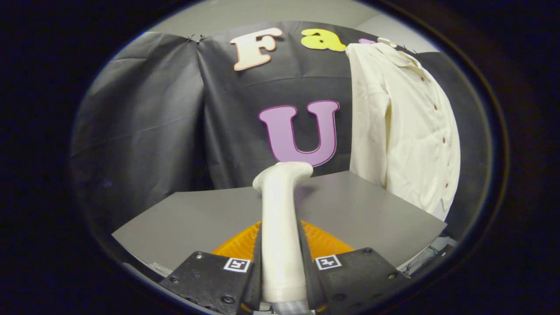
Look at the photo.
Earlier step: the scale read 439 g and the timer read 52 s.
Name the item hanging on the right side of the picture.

It is a cream-coloured buttoned garment.

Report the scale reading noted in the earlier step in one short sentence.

The scale read 439 g.

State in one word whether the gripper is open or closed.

Closed

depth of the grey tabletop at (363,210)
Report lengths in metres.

0.164 metres

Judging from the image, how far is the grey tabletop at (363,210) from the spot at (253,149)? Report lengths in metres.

0.505 metres

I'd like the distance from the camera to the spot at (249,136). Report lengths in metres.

0.574 metres

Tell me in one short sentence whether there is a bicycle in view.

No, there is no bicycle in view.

